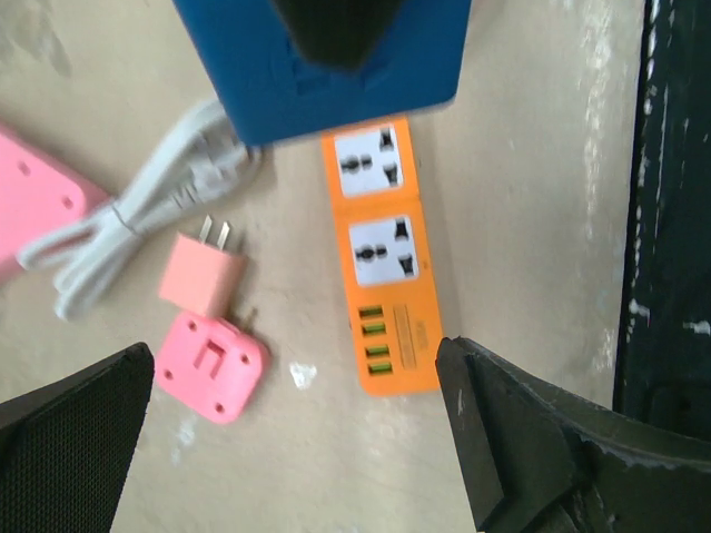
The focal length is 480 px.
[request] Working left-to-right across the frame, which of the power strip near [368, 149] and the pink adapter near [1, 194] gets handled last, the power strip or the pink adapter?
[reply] the power strip
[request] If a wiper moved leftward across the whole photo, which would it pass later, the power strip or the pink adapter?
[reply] the pink adapter
